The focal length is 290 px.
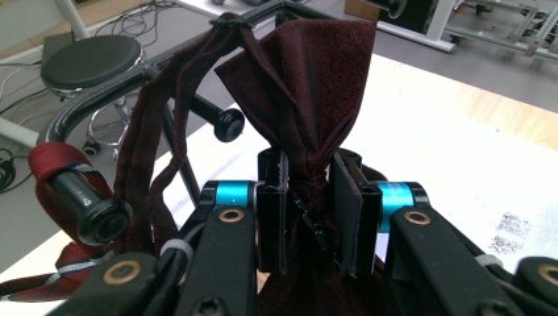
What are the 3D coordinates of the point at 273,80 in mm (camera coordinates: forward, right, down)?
(81, -2, -22)

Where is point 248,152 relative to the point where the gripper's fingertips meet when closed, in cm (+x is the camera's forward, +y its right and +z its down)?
(22.7, -4.7, -1.5)

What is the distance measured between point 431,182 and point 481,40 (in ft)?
6.148

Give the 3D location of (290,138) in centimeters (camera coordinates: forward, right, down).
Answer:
(8.8, 0.3, -0.6)

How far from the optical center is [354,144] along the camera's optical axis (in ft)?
1.130

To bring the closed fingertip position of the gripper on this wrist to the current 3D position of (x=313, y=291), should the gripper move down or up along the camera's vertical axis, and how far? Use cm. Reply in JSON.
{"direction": "down", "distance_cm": 3.2}

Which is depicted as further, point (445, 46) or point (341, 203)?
point (445, 46)

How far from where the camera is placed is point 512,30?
5.894 feet

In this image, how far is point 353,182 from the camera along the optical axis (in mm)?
81

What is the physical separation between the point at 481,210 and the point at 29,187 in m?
1.454

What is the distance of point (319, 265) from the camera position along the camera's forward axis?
0.089 meters

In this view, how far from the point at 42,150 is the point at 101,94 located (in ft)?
0.106

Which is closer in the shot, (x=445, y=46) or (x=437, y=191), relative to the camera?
(x=437, y=191)

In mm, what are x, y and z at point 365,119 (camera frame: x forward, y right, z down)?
(373, 112, -51)

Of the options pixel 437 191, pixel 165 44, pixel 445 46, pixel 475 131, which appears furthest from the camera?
pixel 165 44

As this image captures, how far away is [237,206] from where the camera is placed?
7.4 centimetres

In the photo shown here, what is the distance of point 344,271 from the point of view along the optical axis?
3.28 inches

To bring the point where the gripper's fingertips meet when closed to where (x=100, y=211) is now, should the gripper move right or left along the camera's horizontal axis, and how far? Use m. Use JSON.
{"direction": "left", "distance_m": 0.054}

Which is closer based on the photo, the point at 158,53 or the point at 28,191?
the point at 28,191

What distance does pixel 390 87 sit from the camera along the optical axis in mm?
418

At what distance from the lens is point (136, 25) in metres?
2.013

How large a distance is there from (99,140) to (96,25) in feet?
4.395

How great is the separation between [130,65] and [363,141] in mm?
853

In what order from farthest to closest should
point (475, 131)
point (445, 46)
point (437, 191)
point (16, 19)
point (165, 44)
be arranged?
point (165, 44) → point (445, 46) → point (16, 19) → point (475, 131) → point (437, 191)

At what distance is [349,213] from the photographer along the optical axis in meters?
0.080

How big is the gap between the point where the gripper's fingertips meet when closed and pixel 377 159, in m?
0.238

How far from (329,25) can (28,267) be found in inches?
13.78
